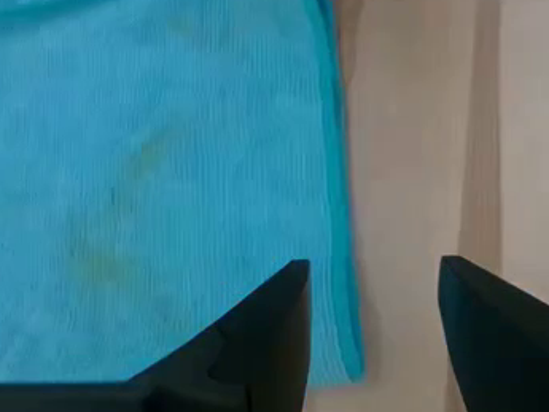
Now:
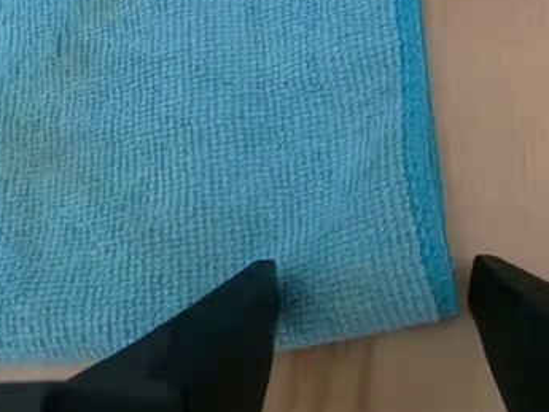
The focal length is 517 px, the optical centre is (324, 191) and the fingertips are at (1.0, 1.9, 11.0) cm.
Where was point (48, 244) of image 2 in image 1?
[108, 332]
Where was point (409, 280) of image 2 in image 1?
[333, 359]
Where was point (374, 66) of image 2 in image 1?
[314, 218]
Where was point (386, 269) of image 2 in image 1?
[318, 349]
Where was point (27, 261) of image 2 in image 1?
[95, 344]
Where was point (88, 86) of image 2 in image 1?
[132, 225]
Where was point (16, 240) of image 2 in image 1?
[89, 329]
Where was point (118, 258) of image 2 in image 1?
[151, 343]
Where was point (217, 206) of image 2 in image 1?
[215, 308]
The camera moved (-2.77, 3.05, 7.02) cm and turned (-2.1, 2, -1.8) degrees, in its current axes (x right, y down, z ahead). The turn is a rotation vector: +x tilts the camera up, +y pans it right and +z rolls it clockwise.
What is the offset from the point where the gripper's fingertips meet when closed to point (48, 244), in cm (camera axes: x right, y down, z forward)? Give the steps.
Same point in image 1: (108, 332)
Lens distortion: small
Corrected for the turn = (108, 332) rotated by (2.1, -2, 1.8) degrees = (84, 307)
Parallax in y = 307 - 244 = 63 px
Pixels from centre = 307 - 191 = 116 px
Depth = (focal length × move down - pixels from centre × move ahead) / parallax = (517 × 3.05 - 116 × 7.02) / 63 = (1576.85 - 814.32) / 63 = 762.53 / 63 = 12.1 cm
Right of the camera = (x - centre x) × depth / focal length = (48 - 324) × 12.1 / 517 = -6.5 cm
Down from the camera = (y - centre y) × depth / focal length = (244 - 191) × 12.1 / 517 = 1.2 cm
Offset = (right, down, depth) - fingertips = (-6.5, 1.2, 12.1) - (1.0, 1.9, 11.0) = (-7.5, -0.7, 1.1) cm
Would the fingertips close on that exact spot? no
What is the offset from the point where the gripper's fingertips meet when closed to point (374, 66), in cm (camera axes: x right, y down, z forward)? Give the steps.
Same point in image 1: (314, 218)
Lens distortion: small
Corrected for the turn = (314, 218) rotated by (2.1, -2, 1.8) degrees = (295, 198)
Parallax in y = 198 - 66 = 132 px
Pixels from centre = 198 - 191 = 7 px
Depth = (focal length × move down - pixels from centre × move ahead) / parallax = (517 × 3.05 - 7 × 7.02) / 132 = (1576.85 - 49.14) / 132 = 1527.71 / 132 = 11.6 cm
Right of the camera = (x - centre x) × depth / focal length = (374 - 324) × 11.6 / 517 = 1.1 cm
Down from the camera = (y - centre y) × depth / focal length = (66 - 191) × 11.6 / 517 = -2.8 cm
Offset = (right, down, depth) - fingertips = (1.1, -2.8, 11.6) - (1.0, 1.9, 11.0) = (0.1, -4.7, 0.6) cm
Would the fingertips close on that exact spot? no
